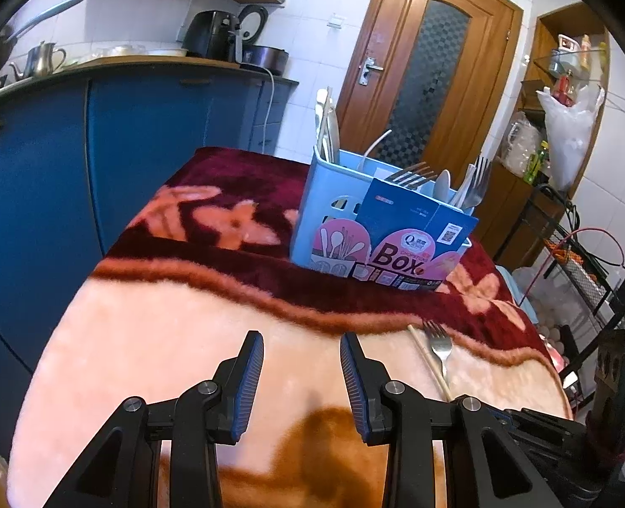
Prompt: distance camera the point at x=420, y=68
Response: Depth: 41.4 inches.

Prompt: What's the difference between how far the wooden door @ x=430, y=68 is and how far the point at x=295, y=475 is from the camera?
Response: I'd say 36.6 inches.

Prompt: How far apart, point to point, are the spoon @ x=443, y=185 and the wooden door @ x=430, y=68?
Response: Somewhere around 53.8 inches.

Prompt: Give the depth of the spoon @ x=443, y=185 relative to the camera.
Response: About 8.4 inches.

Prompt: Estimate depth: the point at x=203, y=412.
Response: 2.4 inches.

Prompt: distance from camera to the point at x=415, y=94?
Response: About 45.1 inches.

